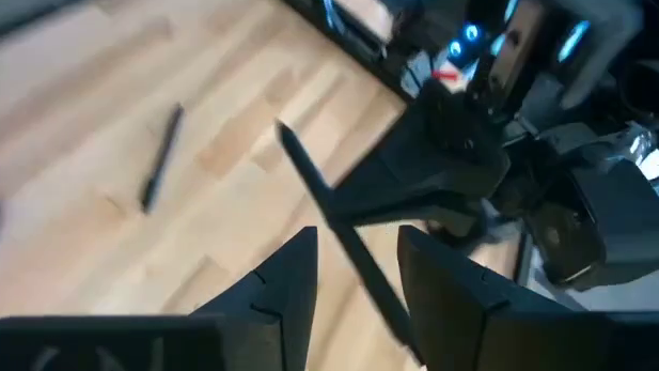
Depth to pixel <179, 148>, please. Maybe 41.7 centimeters.
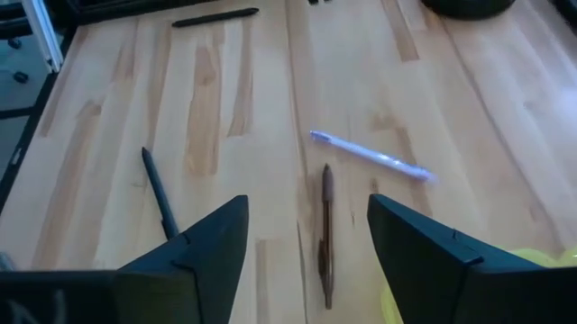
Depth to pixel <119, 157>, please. Maybe 36.9 centimeters.
